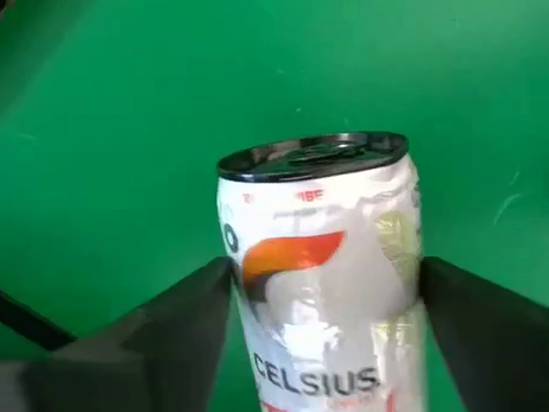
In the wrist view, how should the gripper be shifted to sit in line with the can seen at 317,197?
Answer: 0.3 inches left, 1.2 inches up.
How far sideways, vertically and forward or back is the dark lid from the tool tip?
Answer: 0.3 inches left, 1.4 inches up, 0.3 inches back.
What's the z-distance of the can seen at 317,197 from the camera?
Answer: Roughly 3.2 inches.
